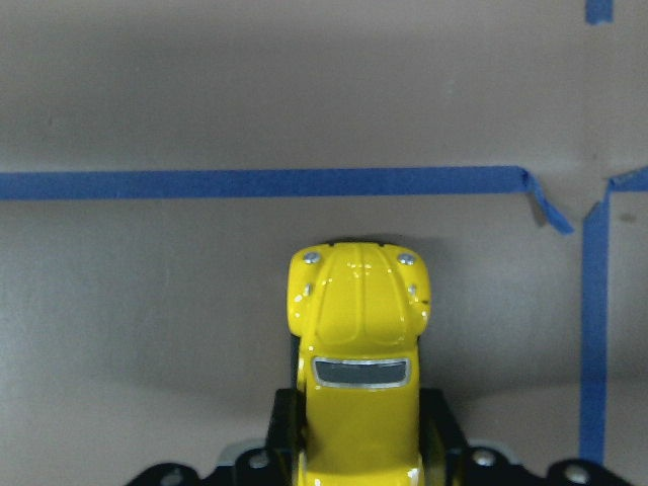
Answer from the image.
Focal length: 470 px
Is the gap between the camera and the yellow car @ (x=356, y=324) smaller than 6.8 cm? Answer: No
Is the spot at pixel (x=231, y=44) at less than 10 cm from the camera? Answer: No
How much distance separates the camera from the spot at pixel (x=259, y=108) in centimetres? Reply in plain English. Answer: In this image, the depth of the spot at pixel (x=259, y=108) is roughly 17.3 cm.
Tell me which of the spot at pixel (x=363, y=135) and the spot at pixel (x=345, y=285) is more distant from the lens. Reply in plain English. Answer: Comparing the spot at pixel (x=345, y=285) and the spot at pixel (x=363, y=135), the more distant object is the spot at pixel (x=363, y=135).
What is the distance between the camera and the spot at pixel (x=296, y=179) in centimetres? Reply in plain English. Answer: The camera depth at the spot at pixel (x=296, y=179) is 17.5 cm.
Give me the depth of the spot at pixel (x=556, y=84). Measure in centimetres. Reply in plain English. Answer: The picture puts the spot at pixel (x=556, y=84) at a depth of 17.5 cm.
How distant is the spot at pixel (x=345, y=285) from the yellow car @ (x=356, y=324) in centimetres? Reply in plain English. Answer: The Euclidean distance from the yellow car @ (x=356, y=324) to the spot at pixel (x=345, y=285) measures 1.3 cm.
